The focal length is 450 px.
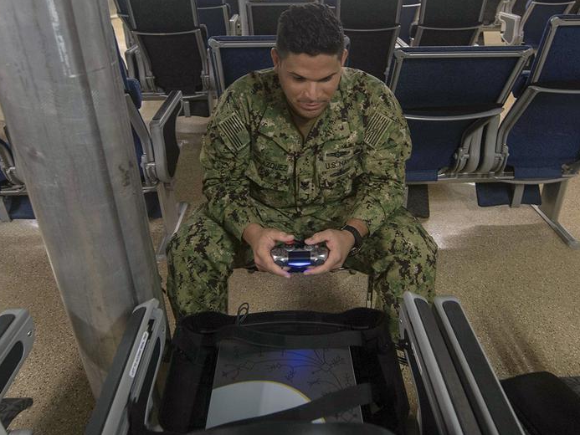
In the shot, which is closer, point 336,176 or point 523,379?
point 523,379

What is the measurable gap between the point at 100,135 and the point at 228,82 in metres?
1.15

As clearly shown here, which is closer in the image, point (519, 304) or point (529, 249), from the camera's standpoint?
point (519, 304)

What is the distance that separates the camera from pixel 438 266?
2.02 meters

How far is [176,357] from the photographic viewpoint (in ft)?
3.20

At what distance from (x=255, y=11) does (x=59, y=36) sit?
216 centimetres

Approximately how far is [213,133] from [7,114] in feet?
2.09

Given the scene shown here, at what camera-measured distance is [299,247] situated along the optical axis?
1.23 m

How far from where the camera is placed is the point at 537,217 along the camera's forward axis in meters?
2.36

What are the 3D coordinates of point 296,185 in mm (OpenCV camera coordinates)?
(23, -105, 1470)

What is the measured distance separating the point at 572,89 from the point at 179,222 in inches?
73.5

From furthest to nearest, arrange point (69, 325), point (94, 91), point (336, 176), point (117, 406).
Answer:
point (69, 325)
point (336, 176)
point (94, 91)
point (117, 406)

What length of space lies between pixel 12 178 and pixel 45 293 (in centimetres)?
50

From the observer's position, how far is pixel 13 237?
2.30 m

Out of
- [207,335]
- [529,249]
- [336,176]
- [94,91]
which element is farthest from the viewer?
[529,249]

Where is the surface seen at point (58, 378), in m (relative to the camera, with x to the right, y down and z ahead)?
(-0.76, 0.53, 1.51)

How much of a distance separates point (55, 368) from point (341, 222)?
1.08 metres

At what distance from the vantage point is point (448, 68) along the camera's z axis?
5.33 feet

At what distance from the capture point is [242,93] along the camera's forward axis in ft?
4.65

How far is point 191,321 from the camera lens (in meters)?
1.03

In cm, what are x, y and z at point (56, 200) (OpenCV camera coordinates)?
(-45, -3, 90)

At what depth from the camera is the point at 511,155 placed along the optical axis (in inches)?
78.2

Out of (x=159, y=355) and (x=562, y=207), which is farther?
(x=562, y=207)
